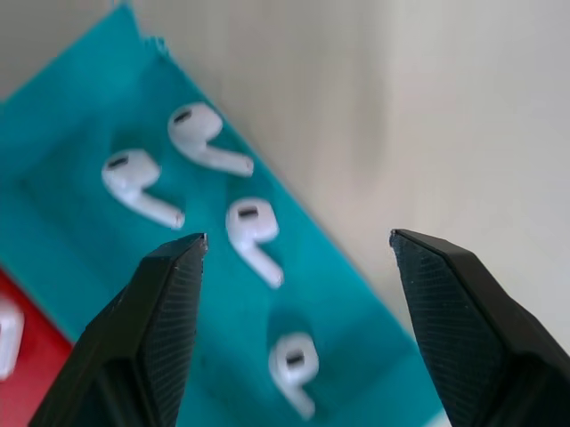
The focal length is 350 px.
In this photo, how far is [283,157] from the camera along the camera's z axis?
159mm

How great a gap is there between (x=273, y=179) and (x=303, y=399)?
9.8 cm

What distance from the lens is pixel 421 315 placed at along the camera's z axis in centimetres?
8.5

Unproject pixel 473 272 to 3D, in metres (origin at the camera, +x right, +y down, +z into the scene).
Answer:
(0.040, 0.012, 0.072)

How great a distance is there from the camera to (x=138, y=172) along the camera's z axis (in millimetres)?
140

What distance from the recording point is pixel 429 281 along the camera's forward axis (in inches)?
3.15

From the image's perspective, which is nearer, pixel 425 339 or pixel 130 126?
pixel 425 339

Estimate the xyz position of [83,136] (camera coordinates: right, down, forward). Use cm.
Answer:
(-8.3, -3.2, 14.9)

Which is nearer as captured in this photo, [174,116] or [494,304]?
[494,304]

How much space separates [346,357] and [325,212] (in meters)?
0.066

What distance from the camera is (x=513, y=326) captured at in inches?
2.39

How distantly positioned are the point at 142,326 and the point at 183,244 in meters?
0.033

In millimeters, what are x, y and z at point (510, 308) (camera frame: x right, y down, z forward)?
(43, 18, 65)

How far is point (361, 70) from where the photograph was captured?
0.161 m

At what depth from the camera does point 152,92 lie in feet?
0.492

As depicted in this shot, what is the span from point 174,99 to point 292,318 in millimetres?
109

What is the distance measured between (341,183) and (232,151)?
0.051 meters

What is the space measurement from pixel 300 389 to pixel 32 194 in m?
0.143

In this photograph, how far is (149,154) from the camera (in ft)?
0.491

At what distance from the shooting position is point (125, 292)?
2.76 inches
